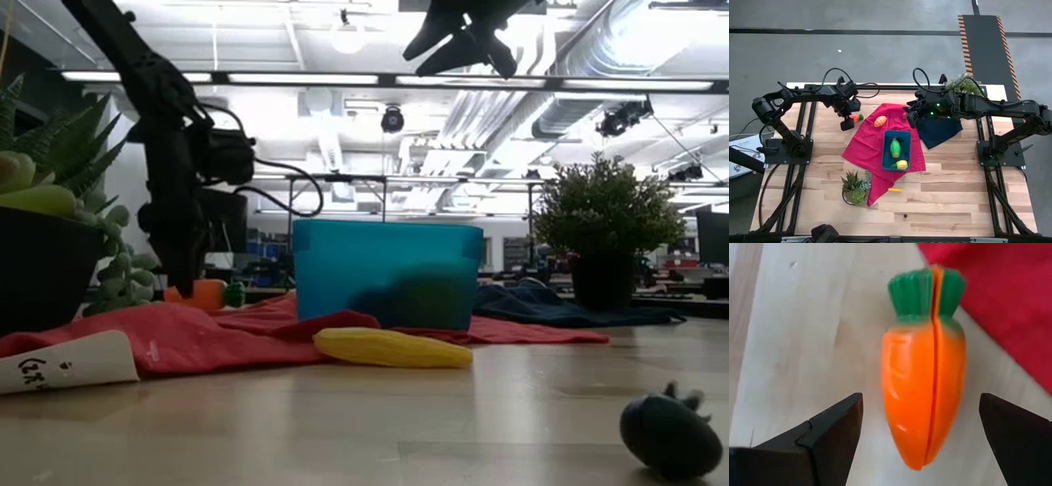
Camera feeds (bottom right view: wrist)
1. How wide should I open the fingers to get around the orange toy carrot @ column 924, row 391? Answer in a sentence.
The real width of the orange toy carrot @ column 924, row 391 is roughly 3.6 cm.
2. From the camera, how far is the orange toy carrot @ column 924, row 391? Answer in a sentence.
The orange toy carrot @ column 924, row 391 sits 8.7 cm from the camera.
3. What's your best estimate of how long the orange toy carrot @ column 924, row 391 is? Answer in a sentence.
The length of the orange toy carrot @ column 924, row 391 is about 8.5 cm.
